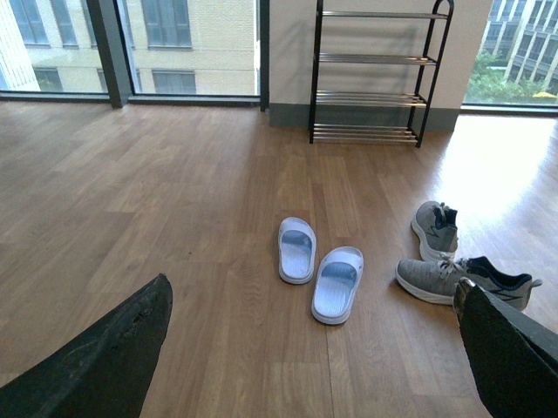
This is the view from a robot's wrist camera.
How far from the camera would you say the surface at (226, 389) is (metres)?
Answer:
0.595 m
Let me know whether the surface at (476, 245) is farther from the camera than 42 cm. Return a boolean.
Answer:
true
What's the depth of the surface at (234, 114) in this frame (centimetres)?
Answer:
200.8 cm
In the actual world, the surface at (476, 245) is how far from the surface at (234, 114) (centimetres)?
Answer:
148.2 cm
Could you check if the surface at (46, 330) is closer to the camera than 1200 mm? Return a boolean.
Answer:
true
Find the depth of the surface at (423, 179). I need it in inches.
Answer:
50.5 in
